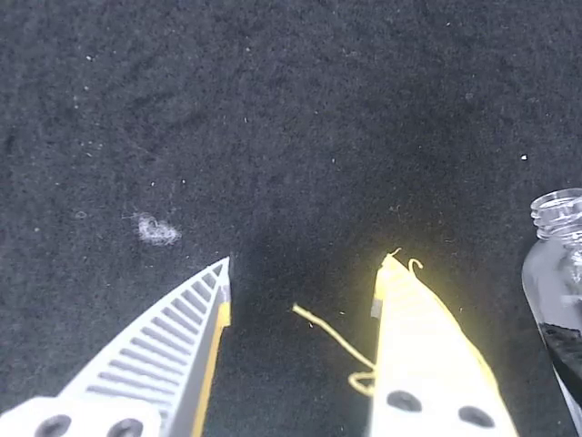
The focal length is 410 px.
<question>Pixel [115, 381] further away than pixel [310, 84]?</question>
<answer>no</answer>
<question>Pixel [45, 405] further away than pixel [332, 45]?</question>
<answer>no</answer>
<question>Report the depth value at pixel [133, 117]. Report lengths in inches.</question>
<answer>5.6 inches</answer>
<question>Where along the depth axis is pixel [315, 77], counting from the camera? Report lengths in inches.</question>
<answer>6.0 inches</answer>
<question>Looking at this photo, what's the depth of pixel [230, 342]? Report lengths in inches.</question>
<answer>5.8 inches</answer>
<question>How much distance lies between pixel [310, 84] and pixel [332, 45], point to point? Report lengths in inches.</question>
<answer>0.7 inches</answer>
